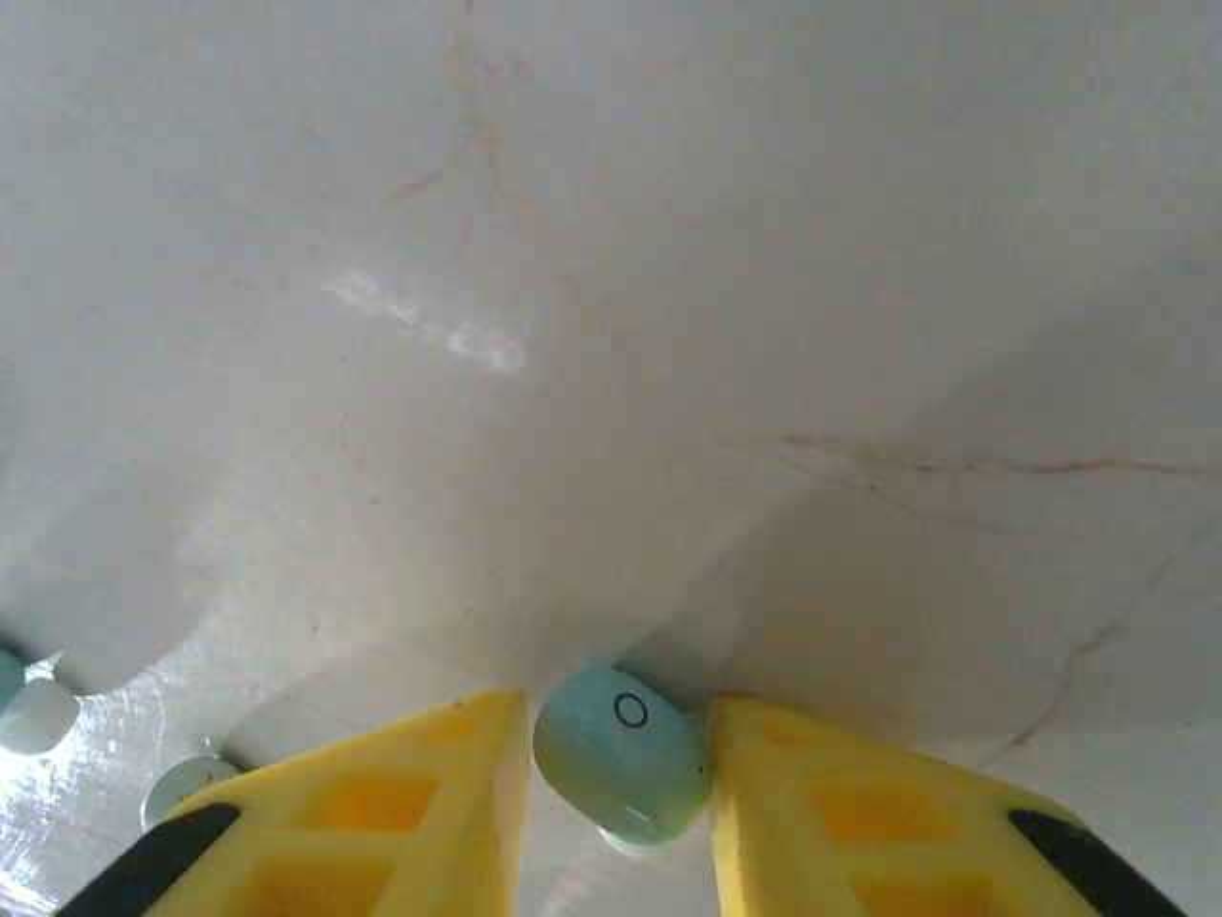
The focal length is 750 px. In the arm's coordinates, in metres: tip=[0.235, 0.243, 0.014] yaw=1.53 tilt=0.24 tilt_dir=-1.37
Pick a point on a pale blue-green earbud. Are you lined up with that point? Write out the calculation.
Pale blue-green earbud: at (621, 751)
Going straight down, the gripper lands at: (618, 727)
Offset right in the picture ~ 0.002 m
Offset up in the picture ~ 0.005 m (as if seen from straight overhead; perspective puts the point's pixel below the landing spot)
Picture right, in the arm's axes = (cos(yaw), sin(yaw)) = (cos(1.53), sin(1.53)) = (0.041, 0.999)
Picture up, in the arm's axes = (-sin(yaw), cos(yaw)) = (-0.999, 0.041)
Move = offset right * picture right + offset up * picture up = 0.002 * (0.041, 0.999) + 0.005 * (-0.999, 0.041) = (-0.005, 0.002) m
Goal = tip + move = (0.235, 0.243) + (-0.005, 0.002) = (0.230, 0.245) m
Distance to move = sqrt((-0.005)**2 + 0.002**2) = 0.005 m
Lined up (within 0.02 m)? 0.005 < 0.02, so yes
